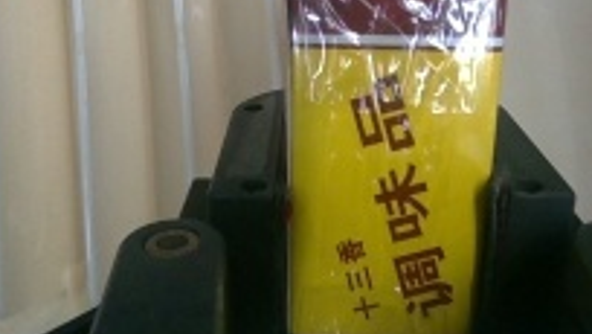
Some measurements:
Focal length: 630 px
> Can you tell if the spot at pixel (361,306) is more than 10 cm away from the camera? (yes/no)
no
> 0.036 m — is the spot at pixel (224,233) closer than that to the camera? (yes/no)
no
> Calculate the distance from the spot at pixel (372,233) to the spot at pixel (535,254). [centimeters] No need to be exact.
About 2 cm, straight-line.
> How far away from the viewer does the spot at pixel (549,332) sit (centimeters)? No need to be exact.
8 cm, roughly.
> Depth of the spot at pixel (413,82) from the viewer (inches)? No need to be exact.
3 in from the camera.
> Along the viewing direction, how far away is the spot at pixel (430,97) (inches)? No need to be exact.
Looks like 3 in.
